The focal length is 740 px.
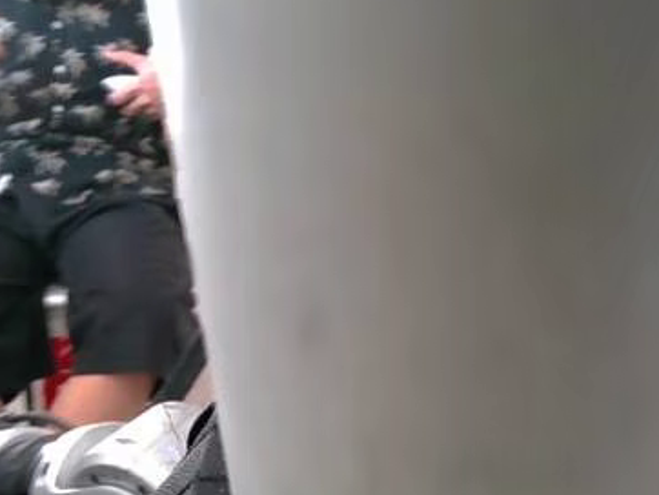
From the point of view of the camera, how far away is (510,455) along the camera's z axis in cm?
5.0

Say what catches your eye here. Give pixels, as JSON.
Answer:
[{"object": "seated person", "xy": [30, 137]}]

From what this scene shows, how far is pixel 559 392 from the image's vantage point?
48mm

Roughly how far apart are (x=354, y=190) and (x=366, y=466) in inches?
0.80

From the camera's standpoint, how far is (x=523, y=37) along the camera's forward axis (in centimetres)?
4.1

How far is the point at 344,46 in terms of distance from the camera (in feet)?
0.14

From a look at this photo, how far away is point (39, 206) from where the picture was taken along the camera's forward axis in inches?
44.06

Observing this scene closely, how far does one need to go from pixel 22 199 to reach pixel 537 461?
46.04 inches

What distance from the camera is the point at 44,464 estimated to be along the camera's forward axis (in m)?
0.31

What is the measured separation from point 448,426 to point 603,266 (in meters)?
0.01

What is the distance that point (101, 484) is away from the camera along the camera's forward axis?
30.1cm

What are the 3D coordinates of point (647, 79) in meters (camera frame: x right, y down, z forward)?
(0.018, -0.010, 0.041)

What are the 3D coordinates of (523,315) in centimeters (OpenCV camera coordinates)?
(1.2, 0.4, 4.6)

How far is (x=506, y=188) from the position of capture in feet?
0.14
